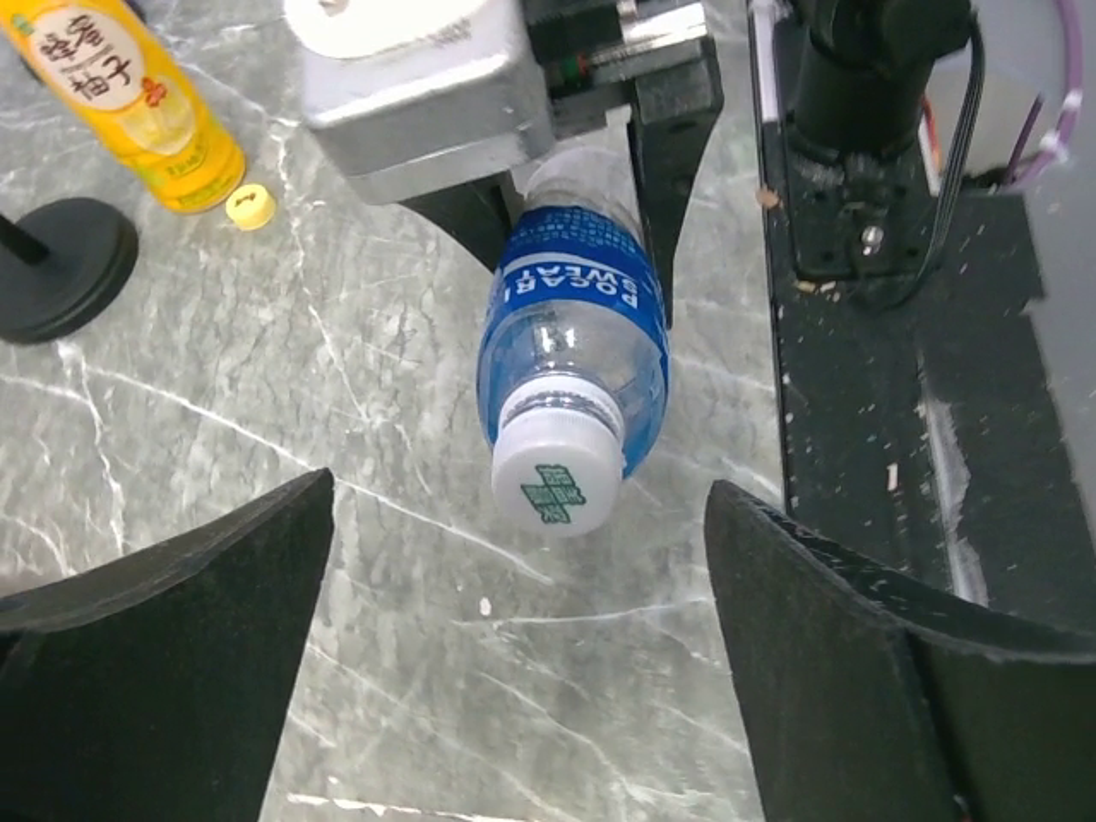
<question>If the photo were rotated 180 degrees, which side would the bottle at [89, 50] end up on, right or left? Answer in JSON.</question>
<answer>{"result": "right"}</answer>
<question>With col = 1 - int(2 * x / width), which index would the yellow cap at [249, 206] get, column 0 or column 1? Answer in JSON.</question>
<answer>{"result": "column 1"}</answer>
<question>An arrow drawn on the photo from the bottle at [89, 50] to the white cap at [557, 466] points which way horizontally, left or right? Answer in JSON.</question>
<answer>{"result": "right"}</answer>
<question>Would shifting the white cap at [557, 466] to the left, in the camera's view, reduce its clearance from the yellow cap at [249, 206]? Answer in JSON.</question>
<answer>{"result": "yes"}</answer>
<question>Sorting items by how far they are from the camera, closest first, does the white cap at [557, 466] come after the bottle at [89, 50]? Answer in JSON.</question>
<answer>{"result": "no"}</answer>
